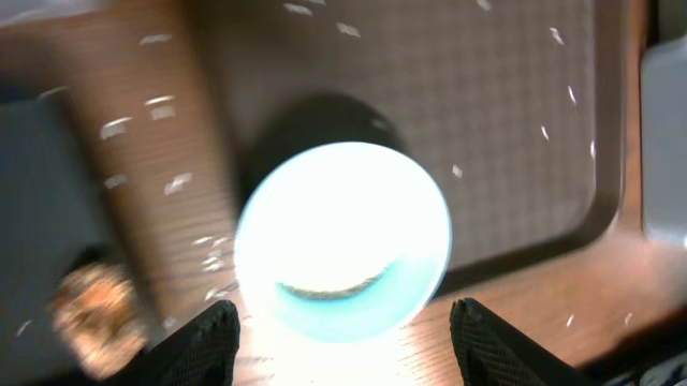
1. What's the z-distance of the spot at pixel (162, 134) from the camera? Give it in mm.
203 mm.
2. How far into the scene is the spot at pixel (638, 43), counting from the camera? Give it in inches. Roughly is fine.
11 in.
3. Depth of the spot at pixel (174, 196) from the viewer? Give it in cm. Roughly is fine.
21 cm.
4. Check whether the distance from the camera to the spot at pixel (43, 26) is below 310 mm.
Yes.
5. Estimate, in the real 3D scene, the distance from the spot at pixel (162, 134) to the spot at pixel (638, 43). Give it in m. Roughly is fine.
0.36 m.
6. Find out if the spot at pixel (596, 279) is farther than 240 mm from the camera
Yes.
